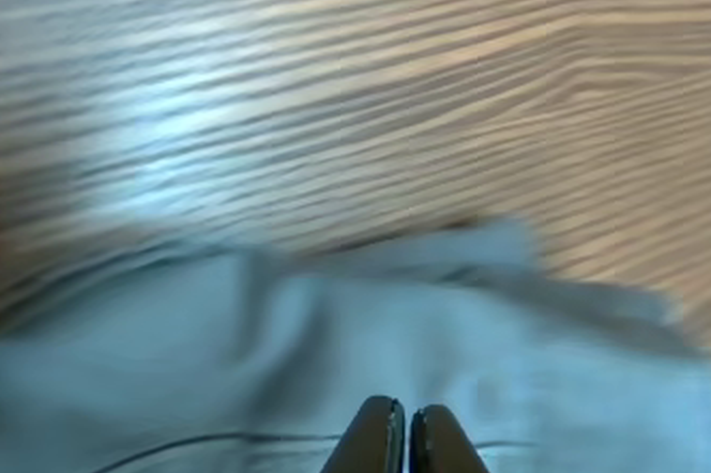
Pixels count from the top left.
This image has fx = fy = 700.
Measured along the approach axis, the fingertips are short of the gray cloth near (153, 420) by 4.7 cm.
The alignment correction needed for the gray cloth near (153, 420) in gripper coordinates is 5.8 cm left and 4.5 cm down.
